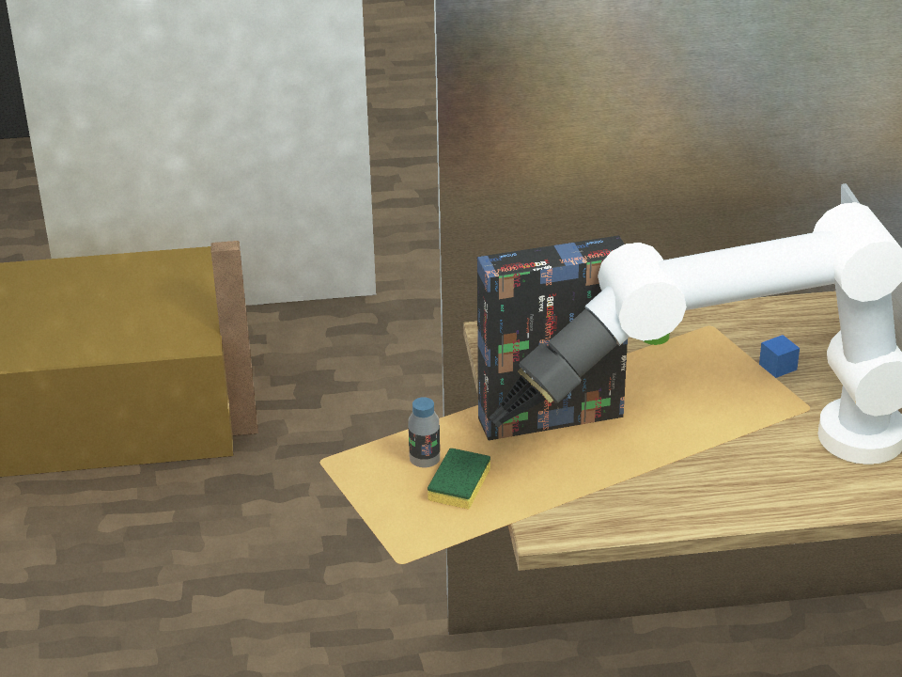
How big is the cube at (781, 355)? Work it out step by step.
Physical size ≈ 6.4 cm
Endpoints: (759, 363), (799, 349)
Size in the image = sqrt((799 - 759)^2 + (363 - 349)^2) = 42 px
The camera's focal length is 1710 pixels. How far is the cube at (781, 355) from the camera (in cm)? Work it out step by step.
Distance from the camera = focal length * physical size / size in the image = 1710 * 6.4 / 42 = 260.6 cm
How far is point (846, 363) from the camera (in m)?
2.35
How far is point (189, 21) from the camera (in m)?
3.91
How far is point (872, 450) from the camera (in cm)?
238.0
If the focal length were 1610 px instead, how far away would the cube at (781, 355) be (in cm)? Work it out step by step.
Distance from the camera = focal length * physical size / size in the image = 1610 * 6.4 / 42 = 245.3 cm
